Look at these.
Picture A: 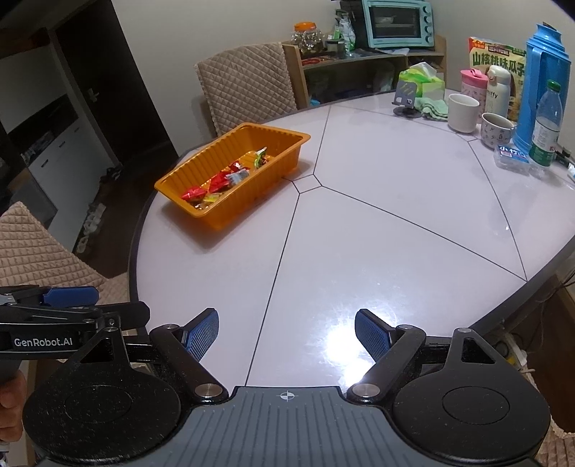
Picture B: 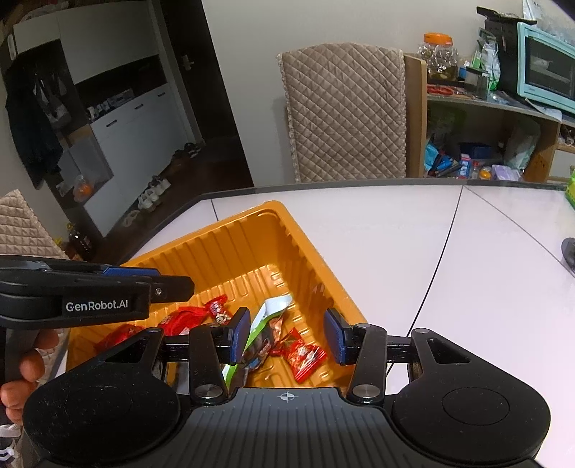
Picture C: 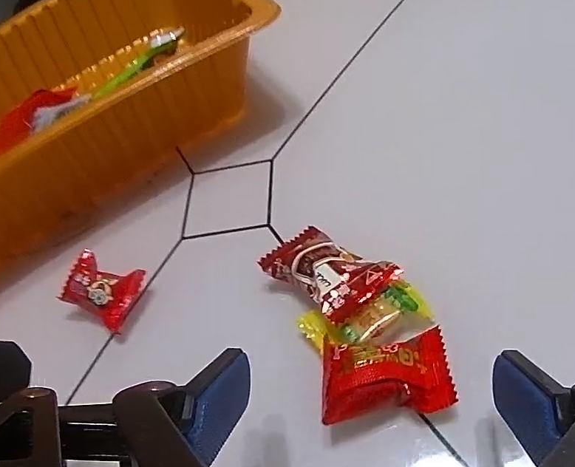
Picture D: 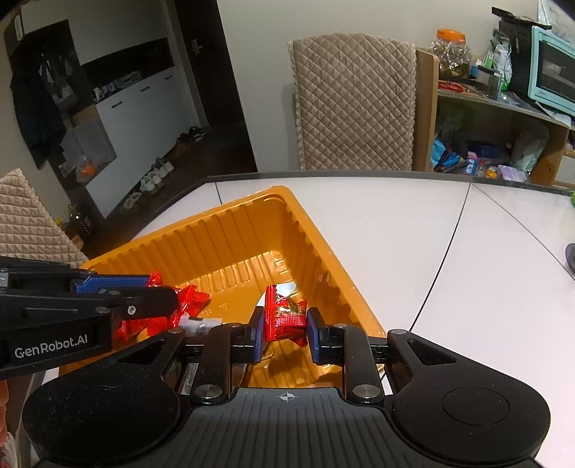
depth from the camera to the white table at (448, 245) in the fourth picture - 282 mm
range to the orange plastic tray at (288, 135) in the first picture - 526 mm
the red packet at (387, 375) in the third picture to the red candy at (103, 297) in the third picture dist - 133 mm
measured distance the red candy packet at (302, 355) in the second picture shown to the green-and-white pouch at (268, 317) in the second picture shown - 45 mm
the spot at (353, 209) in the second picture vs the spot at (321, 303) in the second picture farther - the spot at (353, 209) in the second picture
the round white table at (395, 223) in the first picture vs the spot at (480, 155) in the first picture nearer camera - the round white table at (395, 223) in the first picture
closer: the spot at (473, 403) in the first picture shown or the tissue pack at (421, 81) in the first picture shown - the spot at (473, 403) in the first picture shown
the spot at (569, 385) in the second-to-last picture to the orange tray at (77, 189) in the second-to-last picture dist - 260 mm
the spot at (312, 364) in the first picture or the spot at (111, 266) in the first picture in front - the spot at (312, 364) in the first picture
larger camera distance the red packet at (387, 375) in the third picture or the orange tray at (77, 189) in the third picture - the orange tray
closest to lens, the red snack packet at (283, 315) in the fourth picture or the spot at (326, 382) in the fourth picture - the red snack packet at (283, 315) in the fourth picture
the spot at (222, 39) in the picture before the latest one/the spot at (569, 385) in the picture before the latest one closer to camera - the spot at (569, 385) in the picture before the latest one
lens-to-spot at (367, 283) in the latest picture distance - 268 mm
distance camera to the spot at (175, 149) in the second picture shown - 2570 mm
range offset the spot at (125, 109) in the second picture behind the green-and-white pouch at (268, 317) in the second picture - 1569 mm
